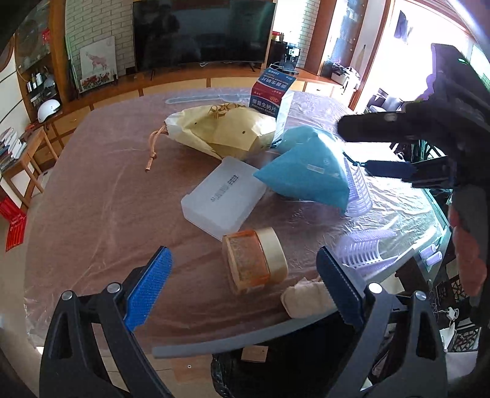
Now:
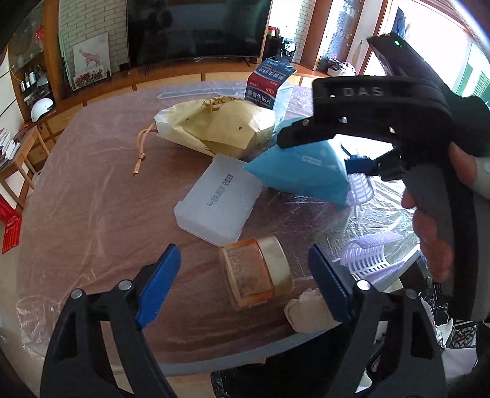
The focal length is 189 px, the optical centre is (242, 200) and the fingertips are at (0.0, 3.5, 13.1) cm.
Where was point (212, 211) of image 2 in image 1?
[216, 206]
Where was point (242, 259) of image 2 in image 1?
[242, 246]
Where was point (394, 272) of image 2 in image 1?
[387, 268]
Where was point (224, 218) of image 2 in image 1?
[227, 212]
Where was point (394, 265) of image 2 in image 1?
[387, 260]
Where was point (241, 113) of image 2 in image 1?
[244, 119]
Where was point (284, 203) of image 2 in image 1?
[284, 202]
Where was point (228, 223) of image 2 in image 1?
[230, 216]
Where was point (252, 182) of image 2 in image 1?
[255, 183]
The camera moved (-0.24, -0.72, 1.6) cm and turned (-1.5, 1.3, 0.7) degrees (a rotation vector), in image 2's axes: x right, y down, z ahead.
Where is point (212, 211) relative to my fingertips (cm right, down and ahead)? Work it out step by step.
Same point in image 1: (216, 206)
Lens distortion: small
With the camera's turn undone = (216, 206) rotated by (1.5, -1.3, -0.7) degrees = (212, 201)
Shift in y = 201 - 211 = -10 px
Pixels from centre = 201 - 200 = 1 px
Depth = (focal length * move down - pixels from centre * move ahead) / shift = (189 * (-0.72) - 1 * 1.6) / (-10) = (-136.08 - 1.6) / (-10) = -137.68 / (-10) = 13.8 cm
Right of the camera = (x - centre x) * depth / focal length = (212 - 242) * 13.8 / 189 = -2.2 cm
Down from the camera = (y - centre y) * depth / focal length = (211 - 200) * 13.8 / 189 = 0.8 cm
From the fingertips = (right, down, depth) - fingertips = (-2.2, 0.8, 13.8) - (0.0, 3.5, 13.1) = (-2.2, -2.7, 0.7) cm
Is that point where the fingertips would close? no
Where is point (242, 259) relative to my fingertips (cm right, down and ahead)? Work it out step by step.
Same point in image 1: (242, 246)
Lens distortion: small
With the camera's turn undone = (242, 246) rotated by (1.5, -1.3, -0.7) degrees = (238, 241)
Shift in y = 241 - 259 = -18 px
Pixels from centre = 241 - 200 = 41 px
Depth = (focal length * move down - pixels from centre * move ahead) / shift = (189 * (-0.72) - 41 * 1.6) / (-18) = (-136.08 - 65.6) / (-18) = -201.68 / (-18) = 11.2 cm
Right of the camera = (x - centre x) * depth / focal length = (242 - 242) * 11.2 / 189 = 0.0 cm
Down from the camera = (y - centre y) * depth / focal length = (259 - 200) * 11.2 / 189 = 3.5 cm
From the fingertips = (right, down, depth) - fingertips = (0.0, 3.5, 11.2) - (0.0, 3.5, 13.1) = (0.0, 0.0, -1.9) cm
Is that point where the fingertips would close? yes
